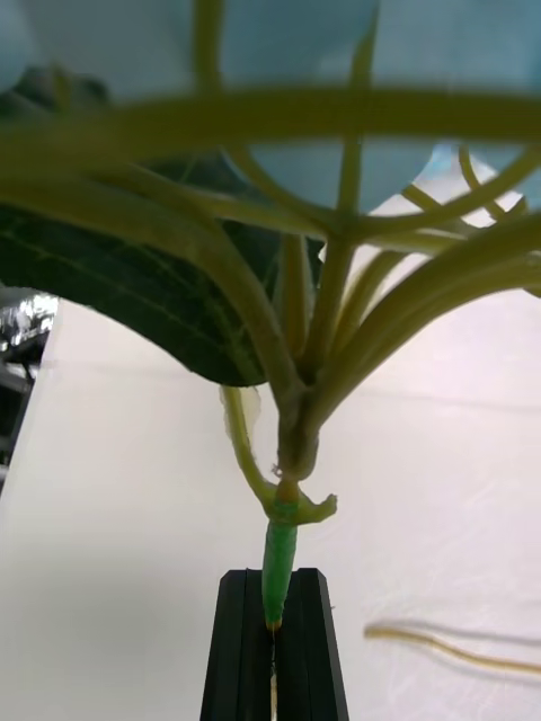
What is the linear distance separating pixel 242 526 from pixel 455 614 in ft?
0.44

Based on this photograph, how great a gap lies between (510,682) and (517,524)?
0.08 metres

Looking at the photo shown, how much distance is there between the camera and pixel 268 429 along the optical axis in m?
0.30

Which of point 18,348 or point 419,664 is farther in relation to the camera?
point 18,348

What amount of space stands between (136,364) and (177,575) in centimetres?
14.8

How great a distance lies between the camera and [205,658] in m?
0.26

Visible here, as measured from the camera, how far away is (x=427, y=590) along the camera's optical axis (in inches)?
10.21

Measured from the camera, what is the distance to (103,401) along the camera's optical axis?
322 mm

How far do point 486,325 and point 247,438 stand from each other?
185 mm

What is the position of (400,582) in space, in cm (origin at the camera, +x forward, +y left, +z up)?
(26.2, -8.1, -13.2)

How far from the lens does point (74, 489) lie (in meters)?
0.30

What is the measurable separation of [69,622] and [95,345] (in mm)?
188

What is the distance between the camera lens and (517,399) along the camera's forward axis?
0.954 feet

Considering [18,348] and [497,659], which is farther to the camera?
[18,348]

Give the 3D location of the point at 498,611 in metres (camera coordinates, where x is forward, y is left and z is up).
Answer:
(0.252, -0.135, -0.144)

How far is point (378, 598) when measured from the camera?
26.1 centimetres

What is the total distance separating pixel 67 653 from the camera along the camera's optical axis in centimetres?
26.9

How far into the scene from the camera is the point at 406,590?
0.26m

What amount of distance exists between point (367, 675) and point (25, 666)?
20.7cm

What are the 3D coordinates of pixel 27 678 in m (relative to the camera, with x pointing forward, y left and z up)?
(0.267, 0.144, -0.193)
